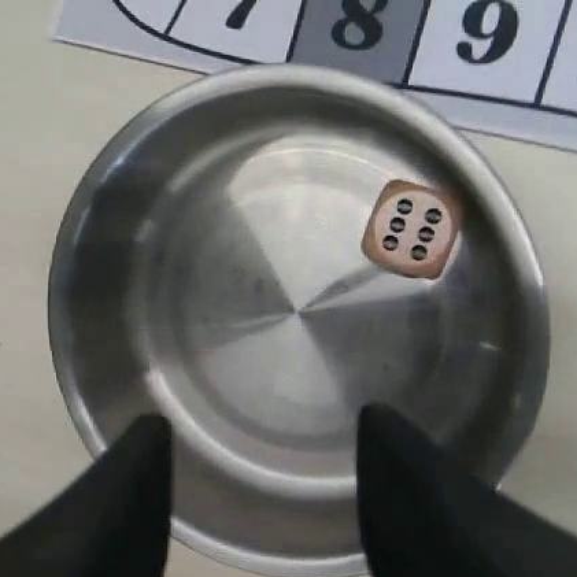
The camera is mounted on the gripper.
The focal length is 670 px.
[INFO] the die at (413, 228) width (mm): 29
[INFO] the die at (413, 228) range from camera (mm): 228
